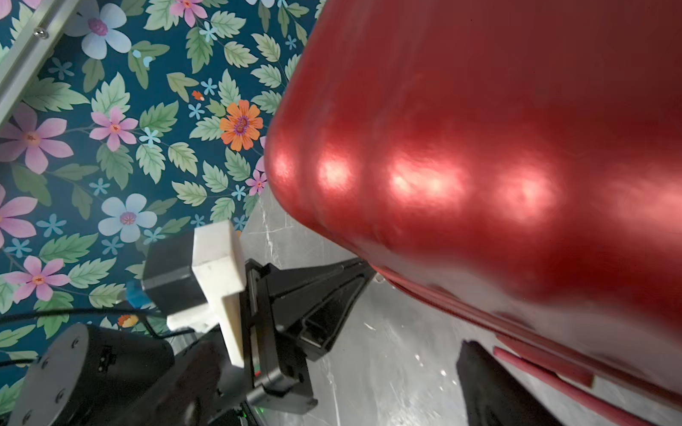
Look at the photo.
[request] At what distance from the camera does pixel 343,115 appear? Round it.
[reply] ~9 cm
[request] Along the viewing direction, how far away is pixel 389,306? Round it.
[reply] ~34 cm
[request] Which sits closer to the camera, pixel 104,381 or pixel 247,170, in this frame?
[reply] pixel 104,381
[request] Camera-to-pixel 69,215 range? Round it.
[reply] ~48 cm
[request] What's the distance from my viewpoint to pixel 24,334? Round it.
[reply] ~49 cm
